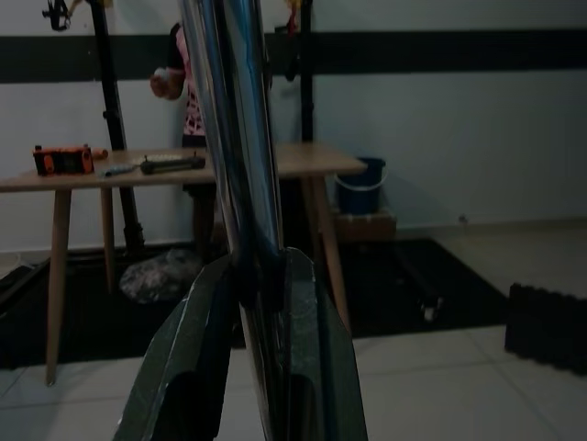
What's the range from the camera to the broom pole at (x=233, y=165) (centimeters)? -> 8.6 cm
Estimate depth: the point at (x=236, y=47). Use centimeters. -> 7.9 cm
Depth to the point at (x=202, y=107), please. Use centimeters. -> 8.6 cm
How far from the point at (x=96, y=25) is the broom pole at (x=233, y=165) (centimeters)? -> 196.7 cm
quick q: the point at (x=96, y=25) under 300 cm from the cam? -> yes
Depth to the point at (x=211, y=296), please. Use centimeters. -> 8.4 cm
